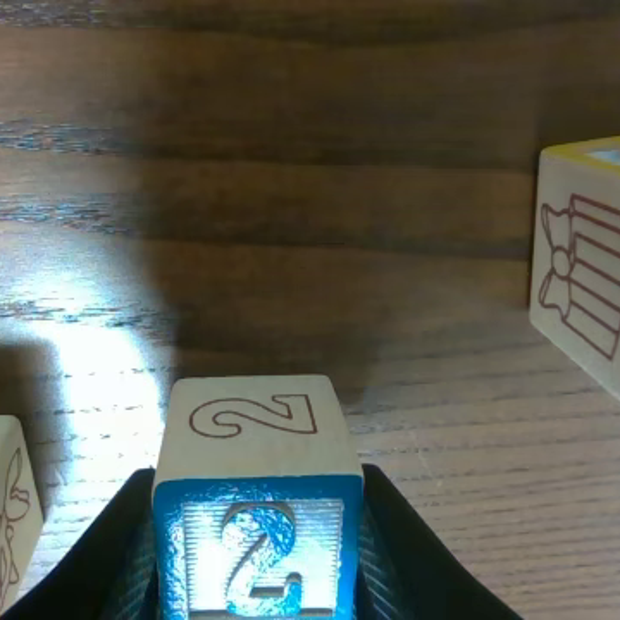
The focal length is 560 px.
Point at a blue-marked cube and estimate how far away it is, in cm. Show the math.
Location: (259, 481)
Edge pixels: (154, 495), (360, 498)
Apparent size = √((360 − 154)² + (498 − 495)²) = 206 px
Real size ≈ 2.8 cm
Depth = focal length × real size ÷ apparent size = 560 × 2.8 ÷ 206 = 7.6 cm
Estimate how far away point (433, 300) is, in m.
0.098
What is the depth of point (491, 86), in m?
0.084
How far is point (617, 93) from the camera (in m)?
0.085
